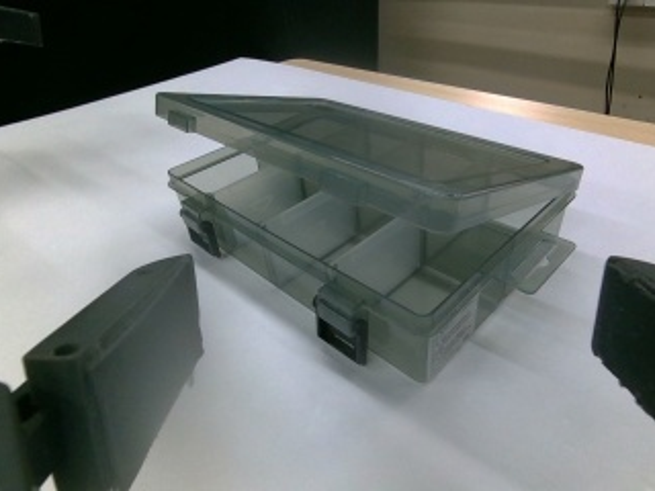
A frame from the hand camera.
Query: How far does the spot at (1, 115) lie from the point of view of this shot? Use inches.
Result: Roughly 29.3 inches.
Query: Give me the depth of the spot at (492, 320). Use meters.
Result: Roughly 0.206 meters from the viewpoint.
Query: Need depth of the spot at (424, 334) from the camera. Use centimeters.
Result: Maybe 16.0 centimeters.
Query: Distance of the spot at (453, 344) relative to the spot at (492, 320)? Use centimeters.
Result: The distance is about 3.4 centimeters.
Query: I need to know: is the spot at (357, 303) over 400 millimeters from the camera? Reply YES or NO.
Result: NO.
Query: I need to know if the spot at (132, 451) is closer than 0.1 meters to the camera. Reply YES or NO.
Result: YES.
